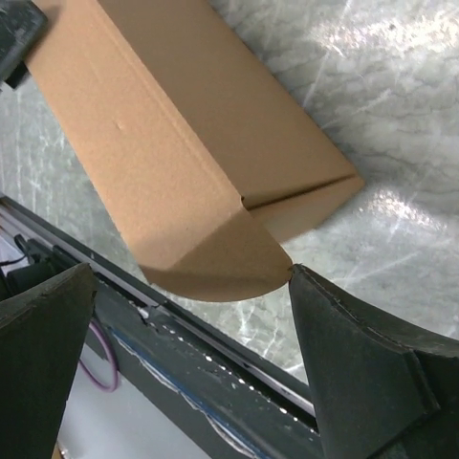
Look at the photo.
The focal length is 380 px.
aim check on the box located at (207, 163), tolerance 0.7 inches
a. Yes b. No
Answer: b.
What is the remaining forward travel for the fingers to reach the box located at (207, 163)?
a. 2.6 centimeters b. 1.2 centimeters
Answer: a.
